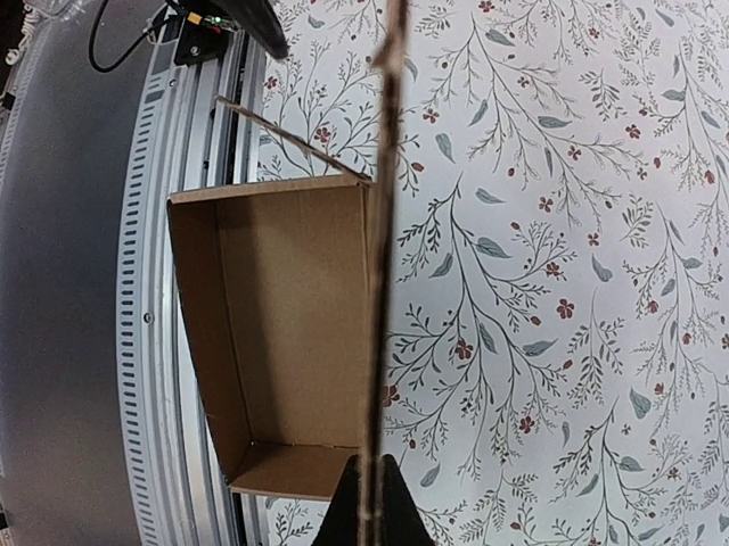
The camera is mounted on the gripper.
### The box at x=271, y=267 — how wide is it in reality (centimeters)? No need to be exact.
10 cm

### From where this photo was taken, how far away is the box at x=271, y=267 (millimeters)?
216 mm

